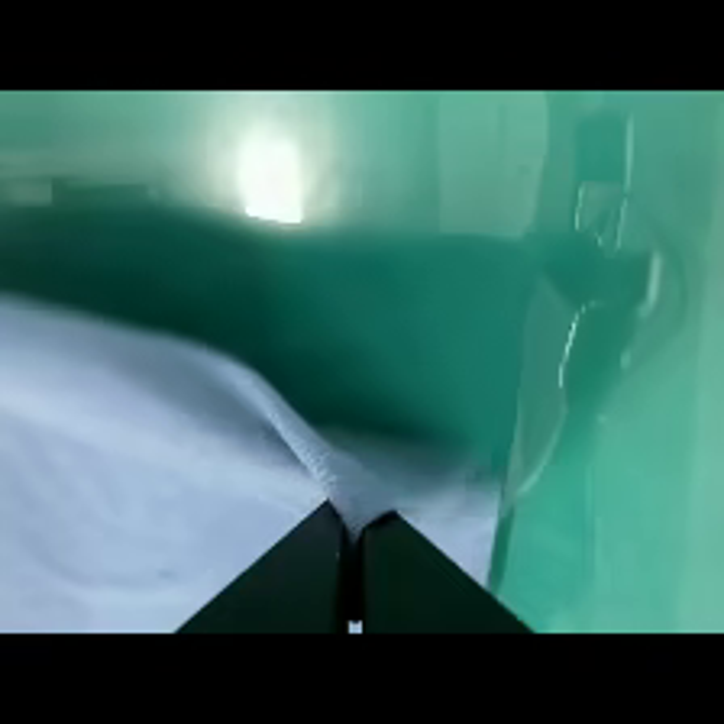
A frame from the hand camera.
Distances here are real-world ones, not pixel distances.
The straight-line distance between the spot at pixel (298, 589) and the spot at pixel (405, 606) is 1.7 cm.
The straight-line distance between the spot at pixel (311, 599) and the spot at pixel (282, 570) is 1.1 cm.
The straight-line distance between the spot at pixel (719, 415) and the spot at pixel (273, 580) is 23.0 cm.
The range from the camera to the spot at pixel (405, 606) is 11.4 cm.
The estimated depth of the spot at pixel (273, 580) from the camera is 12.1 cm.
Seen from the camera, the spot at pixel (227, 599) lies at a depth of 11.4 cm.
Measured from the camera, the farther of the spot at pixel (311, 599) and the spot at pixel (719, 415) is the spot at pixel (719, 415).
